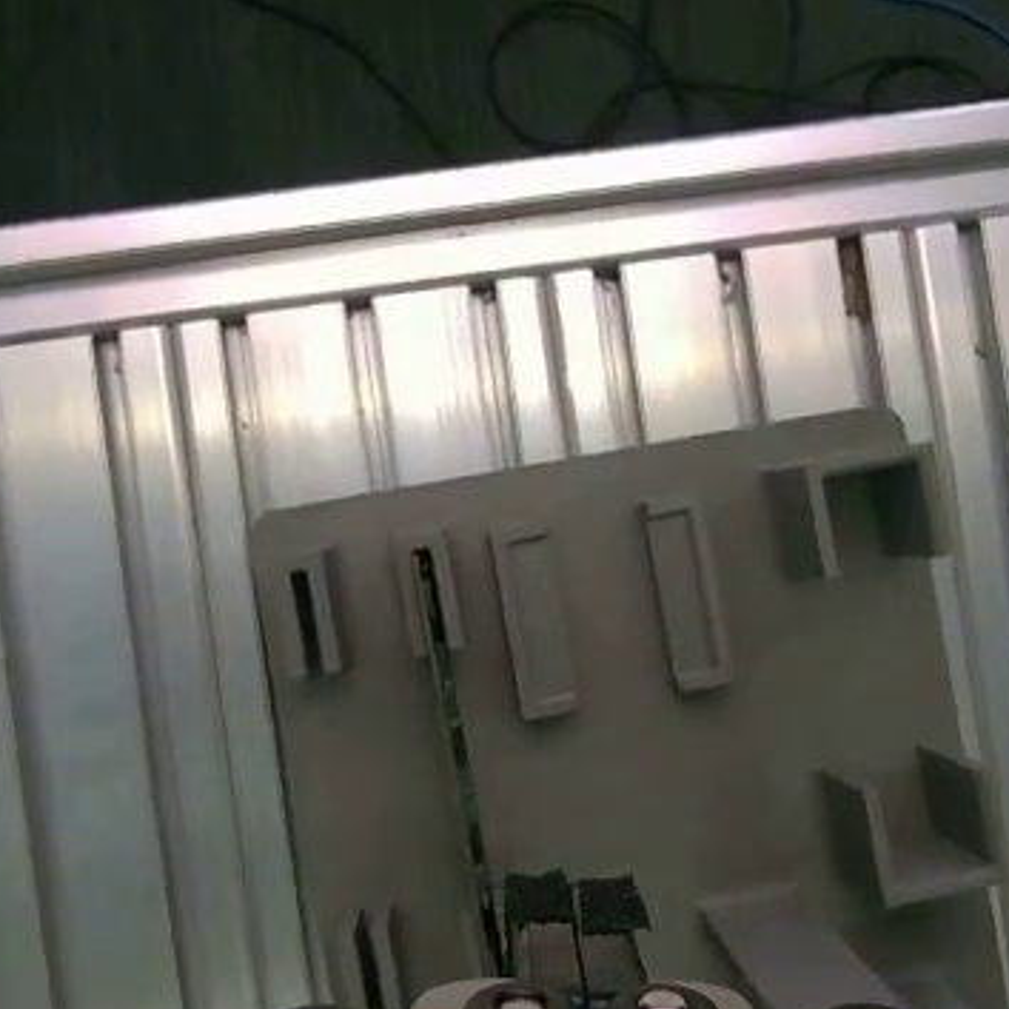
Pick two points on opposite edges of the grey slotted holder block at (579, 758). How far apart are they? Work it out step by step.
Real size ≈ 20.8 cm
Opposite edges: (288, 797), (952, 710)
Size in the image = sqrt((952 - 288)^2 + (797 - 710)^2) = 670 px
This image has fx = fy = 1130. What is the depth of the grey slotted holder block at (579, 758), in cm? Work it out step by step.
Distance = focal length * real size / size in the image = 1130 * 20.8 / 670 = 35.1 cm
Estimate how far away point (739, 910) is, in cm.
34.1
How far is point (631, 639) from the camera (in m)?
0.348
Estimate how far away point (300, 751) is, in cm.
34.6
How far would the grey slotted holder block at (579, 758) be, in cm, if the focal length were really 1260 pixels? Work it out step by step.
Distance = focal length * real size / size in the image = 1260 * 20.8 / 670 = 39.1 cm
